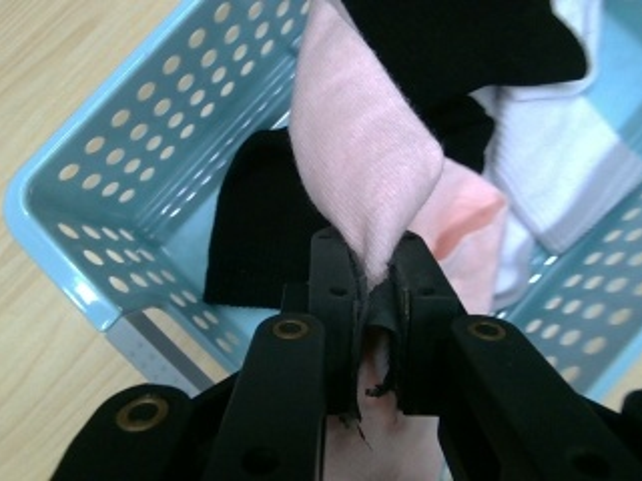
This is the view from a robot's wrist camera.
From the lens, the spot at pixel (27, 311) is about 10 inches away.
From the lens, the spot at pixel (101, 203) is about 8 inches away.
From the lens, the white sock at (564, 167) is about 9 inches away.
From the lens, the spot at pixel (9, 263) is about 10 inches away.
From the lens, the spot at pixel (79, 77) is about 10 inches away.
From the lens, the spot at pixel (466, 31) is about 8 inches away.
